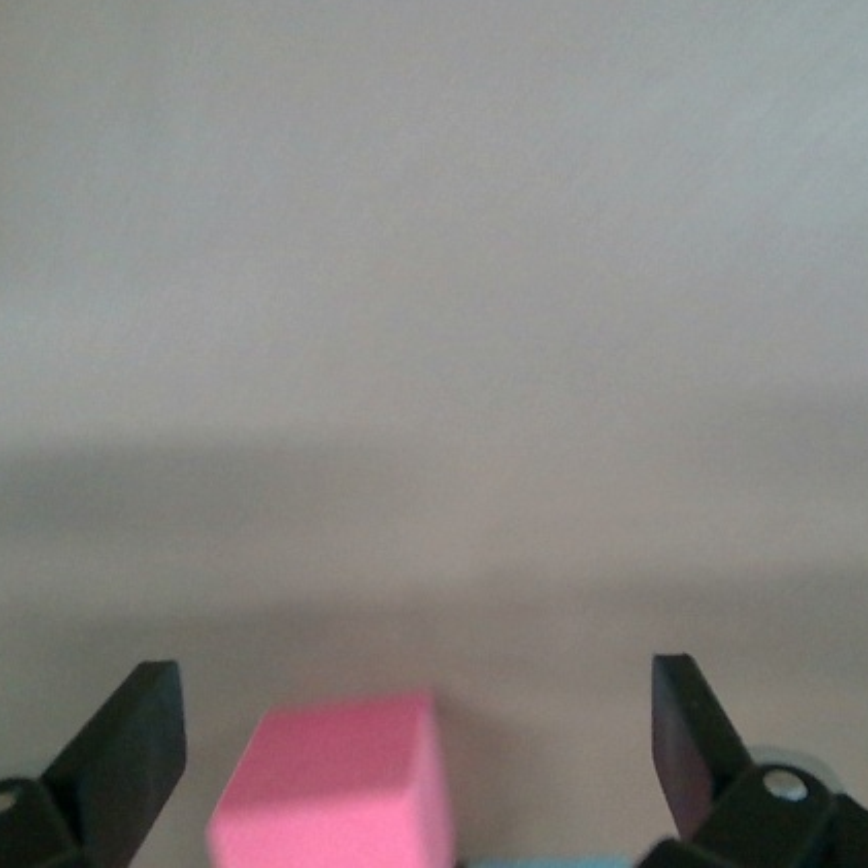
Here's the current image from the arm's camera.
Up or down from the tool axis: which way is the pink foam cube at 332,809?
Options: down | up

down

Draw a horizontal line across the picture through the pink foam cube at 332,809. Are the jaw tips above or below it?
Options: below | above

above

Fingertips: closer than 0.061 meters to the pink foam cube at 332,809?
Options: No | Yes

No

